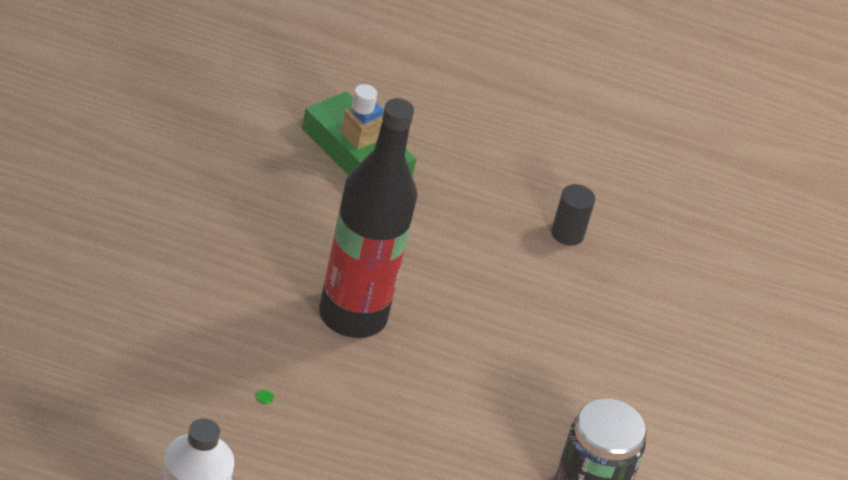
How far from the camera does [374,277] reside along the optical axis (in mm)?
2832

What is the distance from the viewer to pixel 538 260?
9.936 ft

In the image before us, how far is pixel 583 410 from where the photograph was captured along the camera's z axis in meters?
2.73

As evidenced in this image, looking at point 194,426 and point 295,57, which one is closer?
point 194,426

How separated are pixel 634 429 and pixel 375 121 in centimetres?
52.7

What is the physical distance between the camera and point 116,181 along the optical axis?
3.00 meters

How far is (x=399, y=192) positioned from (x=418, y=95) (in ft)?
1.45

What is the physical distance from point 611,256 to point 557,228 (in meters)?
0.07

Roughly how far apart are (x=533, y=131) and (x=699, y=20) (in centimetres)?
32.8

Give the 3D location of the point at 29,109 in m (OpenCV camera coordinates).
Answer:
(-0.446, -0.147, 3.059)

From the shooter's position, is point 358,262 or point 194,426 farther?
point 358,262

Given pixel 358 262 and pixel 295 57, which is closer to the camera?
pixel 358 262

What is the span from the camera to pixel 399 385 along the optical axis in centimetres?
286.0

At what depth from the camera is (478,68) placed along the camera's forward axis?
10.637 feet

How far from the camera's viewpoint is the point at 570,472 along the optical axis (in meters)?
2.75

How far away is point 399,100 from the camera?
2.72 meters

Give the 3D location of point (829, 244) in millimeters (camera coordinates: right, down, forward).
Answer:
(469, 5, 3130)
